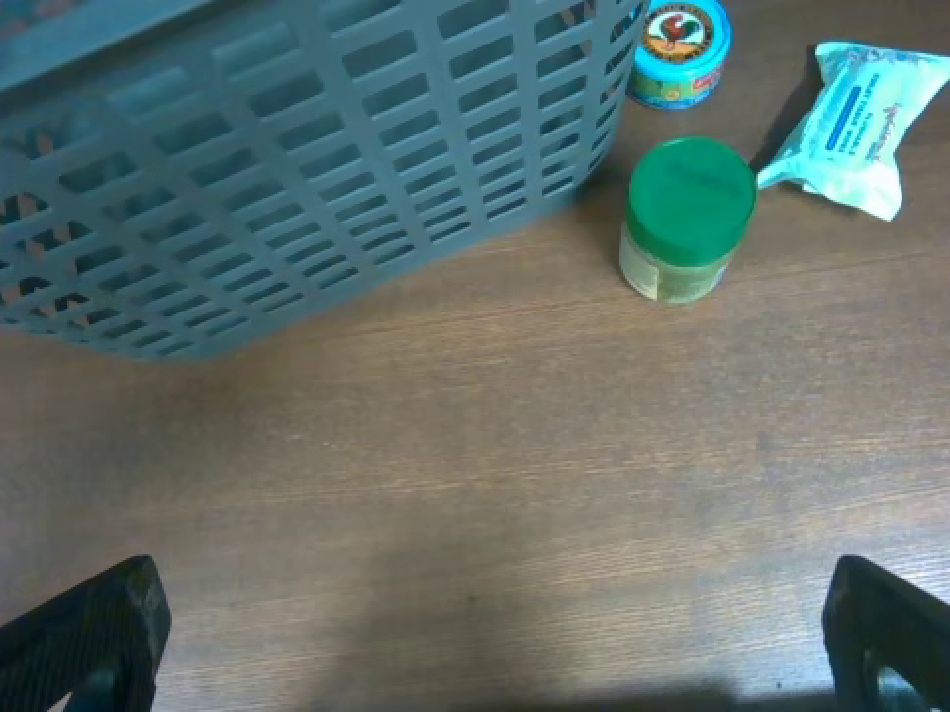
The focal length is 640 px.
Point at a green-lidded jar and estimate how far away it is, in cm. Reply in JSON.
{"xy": [691, 190], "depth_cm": 33.8}
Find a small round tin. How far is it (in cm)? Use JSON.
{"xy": [687, 40], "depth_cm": 42.6}
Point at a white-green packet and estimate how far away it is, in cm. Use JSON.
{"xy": [885, 82], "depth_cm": 40.0}
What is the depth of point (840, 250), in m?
0.41
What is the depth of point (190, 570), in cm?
39.5
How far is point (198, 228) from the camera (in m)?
0.28
